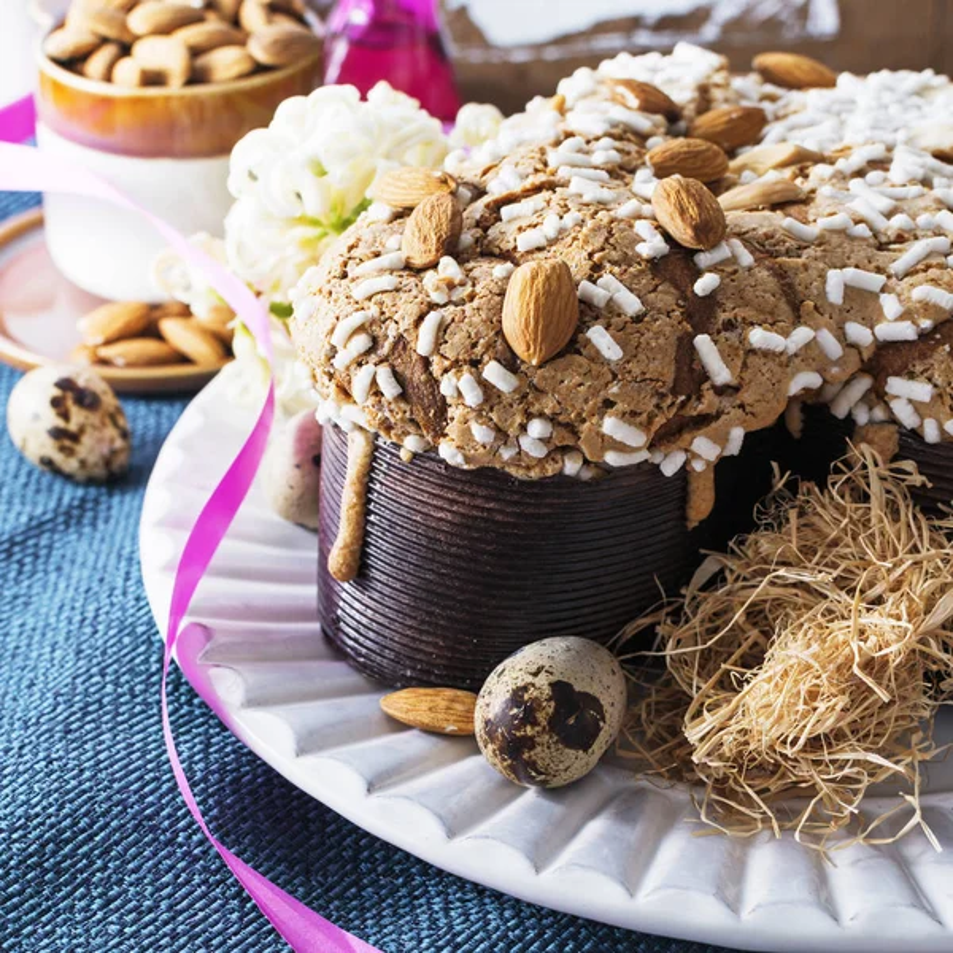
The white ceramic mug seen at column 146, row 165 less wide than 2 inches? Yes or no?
no
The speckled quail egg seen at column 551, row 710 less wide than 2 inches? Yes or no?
yes
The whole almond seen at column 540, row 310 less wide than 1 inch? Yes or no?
yes
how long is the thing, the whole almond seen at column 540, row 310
0.8 inches
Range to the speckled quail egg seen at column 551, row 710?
17.0 inches
